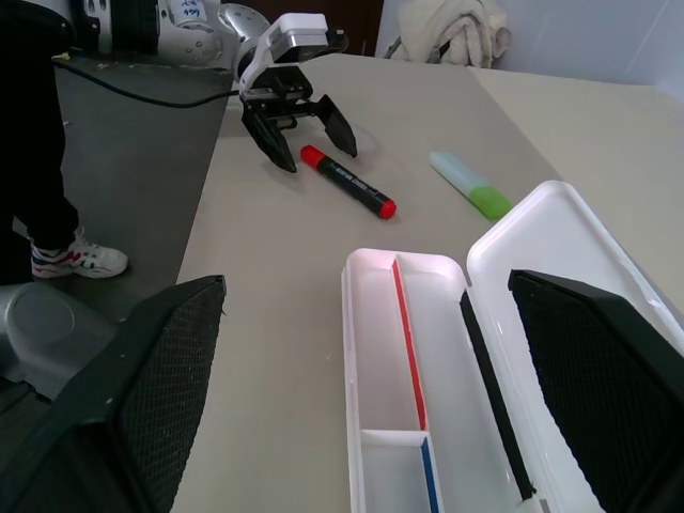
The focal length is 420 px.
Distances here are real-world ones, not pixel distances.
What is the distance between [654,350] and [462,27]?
143.0 centimetres

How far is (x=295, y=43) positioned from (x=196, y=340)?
1.093 feet

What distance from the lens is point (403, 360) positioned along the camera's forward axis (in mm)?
262

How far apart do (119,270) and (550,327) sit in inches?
50.92

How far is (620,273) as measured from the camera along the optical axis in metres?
0.218

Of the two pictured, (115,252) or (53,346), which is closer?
(53,346)

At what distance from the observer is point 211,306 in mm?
92

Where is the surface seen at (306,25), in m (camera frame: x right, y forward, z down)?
(-0.027, 0.357, -0.197)

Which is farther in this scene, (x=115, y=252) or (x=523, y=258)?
(x=115, y=252)

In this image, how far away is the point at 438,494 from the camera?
198mm

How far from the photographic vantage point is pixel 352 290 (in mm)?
301

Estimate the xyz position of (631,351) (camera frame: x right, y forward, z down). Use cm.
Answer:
(4.4, 6.3, 1.4)

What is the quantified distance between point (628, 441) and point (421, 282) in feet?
0.830

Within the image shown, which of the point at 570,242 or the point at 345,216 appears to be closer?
the point at 570,242

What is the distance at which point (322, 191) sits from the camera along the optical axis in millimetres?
403

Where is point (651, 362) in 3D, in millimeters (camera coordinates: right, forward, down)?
(46, 60, 16)

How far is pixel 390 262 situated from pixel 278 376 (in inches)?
4.79

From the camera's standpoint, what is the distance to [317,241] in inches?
13.74

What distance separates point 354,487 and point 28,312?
13.29 inches

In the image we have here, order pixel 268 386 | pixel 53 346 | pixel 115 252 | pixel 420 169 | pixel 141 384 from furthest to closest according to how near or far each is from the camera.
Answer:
pixel 115 252
pixel 420 169
pixel 53 346
pixel 268 386
pixel 141 384

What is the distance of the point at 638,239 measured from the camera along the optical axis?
0.418 meters

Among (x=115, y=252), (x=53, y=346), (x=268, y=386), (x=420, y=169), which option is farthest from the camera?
(x=115, y=252)

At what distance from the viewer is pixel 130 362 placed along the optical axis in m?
0.062
